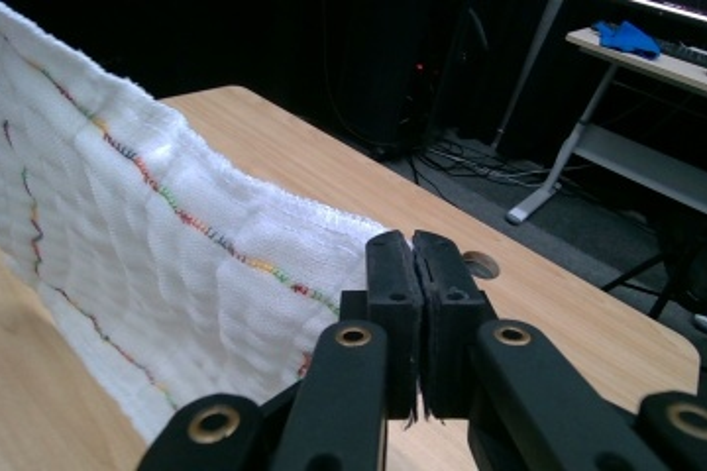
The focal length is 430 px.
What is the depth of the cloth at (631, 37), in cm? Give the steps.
Real size ≈ 22.2 cm
Edges: (595, 28), (658, 45)
Apparent size = √((658 − 595)² + (45 − 28)²) = 65 px
Depth = focal length × real size / apparent size = 430 × 22.2 / 65 = 146.9 cm
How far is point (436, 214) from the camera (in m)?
0.583
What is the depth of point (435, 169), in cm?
205.1
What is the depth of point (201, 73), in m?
1.563
